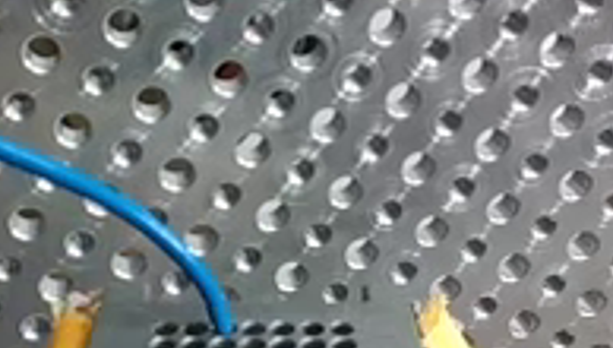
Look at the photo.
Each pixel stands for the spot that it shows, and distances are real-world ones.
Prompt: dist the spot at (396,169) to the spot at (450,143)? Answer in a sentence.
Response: It comes to 1.5 centimetres.

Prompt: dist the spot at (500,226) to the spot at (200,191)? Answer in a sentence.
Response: It comes to 8.4 centimetres.

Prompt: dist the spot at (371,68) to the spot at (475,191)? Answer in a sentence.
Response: It comes to 4.7 centimetres.

